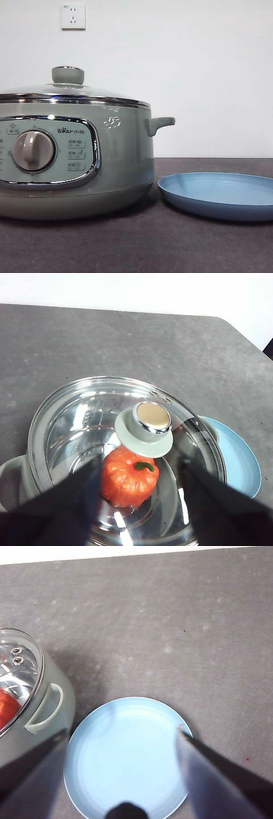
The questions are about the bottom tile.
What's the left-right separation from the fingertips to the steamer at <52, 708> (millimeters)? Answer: Left by 99 mm.
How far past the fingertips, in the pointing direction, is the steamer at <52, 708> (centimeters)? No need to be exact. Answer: ~22 cm.
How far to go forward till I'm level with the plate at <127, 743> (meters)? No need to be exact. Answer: ~0.24 m.
